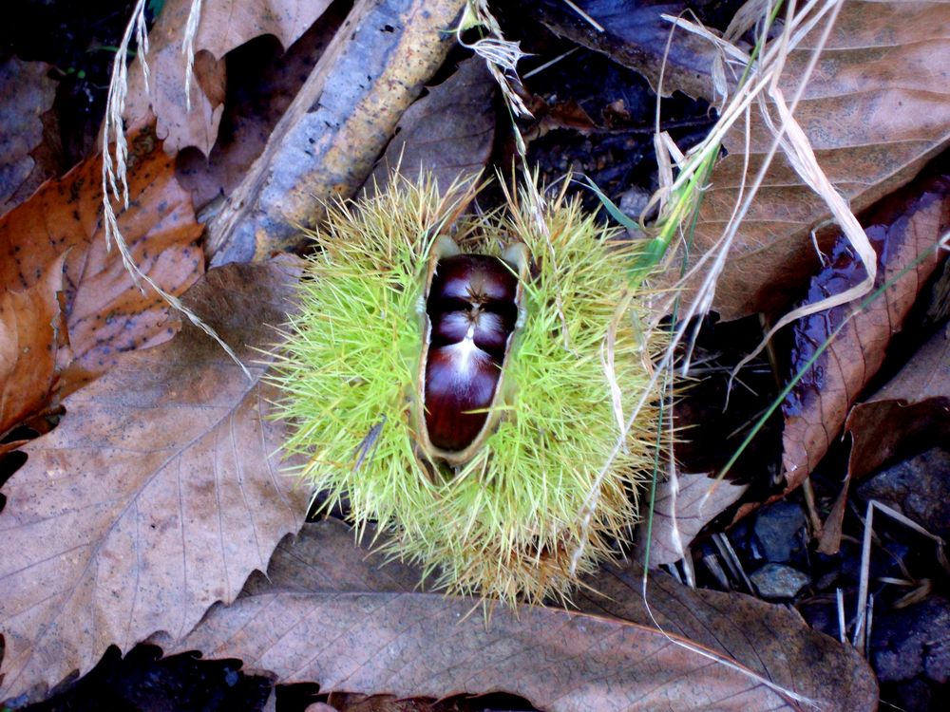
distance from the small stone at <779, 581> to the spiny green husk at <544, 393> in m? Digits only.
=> 0.070
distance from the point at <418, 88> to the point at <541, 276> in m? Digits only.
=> 0.051
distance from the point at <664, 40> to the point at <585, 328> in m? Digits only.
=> 0.062
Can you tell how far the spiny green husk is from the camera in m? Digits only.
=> 0.183
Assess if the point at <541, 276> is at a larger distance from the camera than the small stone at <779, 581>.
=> No
